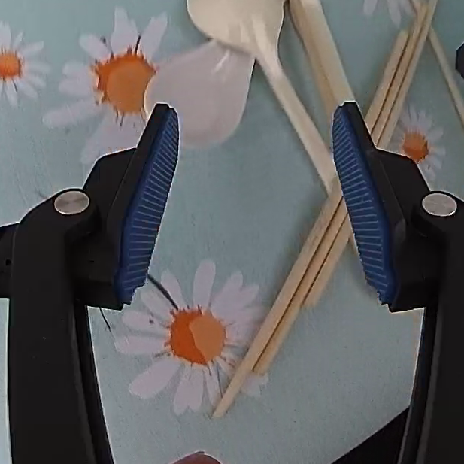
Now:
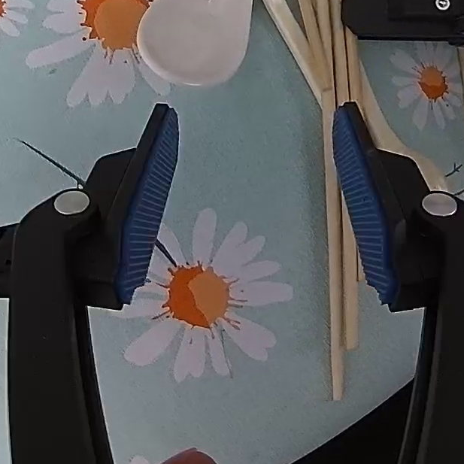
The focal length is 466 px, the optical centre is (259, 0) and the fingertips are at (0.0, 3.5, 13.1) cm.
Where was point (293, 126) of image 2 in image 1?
[288, 187]
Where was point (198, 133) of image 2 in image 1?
[201, 189]
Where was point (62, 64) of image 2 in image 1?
[76, 125]
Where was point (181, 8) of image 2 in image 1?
[186, 76]
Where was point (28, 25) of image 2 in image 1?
[45, 87]
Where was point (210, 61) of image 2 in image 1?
[212, 125]
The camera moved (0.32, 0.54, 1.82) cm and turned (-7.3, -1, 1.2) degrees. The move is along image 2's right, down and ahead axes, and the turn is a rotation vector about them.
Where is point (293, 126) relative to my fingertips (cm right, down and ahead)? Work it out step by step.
Same point in image 1: (288, 187)
Lens distortion: too large to triangulate
Estimated depth ≈ 17.0 cm
Right of the camera = (x − centre x) × depth / focal length = (293 − 259) × 17.0 / 466 = 1.2 cm
Down from the camera = (y − centre y) × depth / focal length = (126 − 0) × 17.0 / 466 = 4.6 cm
Offset = (right, down, depth) − fingertips = (1.2, 4.6, 17.0) − (0.0, 3.5, 13.1) = (1.2, 1.1, 3.9) cm
If I closed now, would that point be between the fingertips? no
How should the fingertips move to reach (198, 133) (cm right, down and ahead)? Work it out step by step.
Same point in image 1: (201, 189)
Lens distortion: too large to triangulate
Estimated depth ≈ 15.9 cm
Right of the camera ≈ -2.1 cm
Down from the camera ≈ 4.7 cm
Offset = (right, down, depth) − fingertips = (-2.1, 4.7, 15.9) − (0.0, 3.5, 13.1) = (-2.1, 1.2, 2.8) cm
If I closed now, would that point be between the fingertips? no
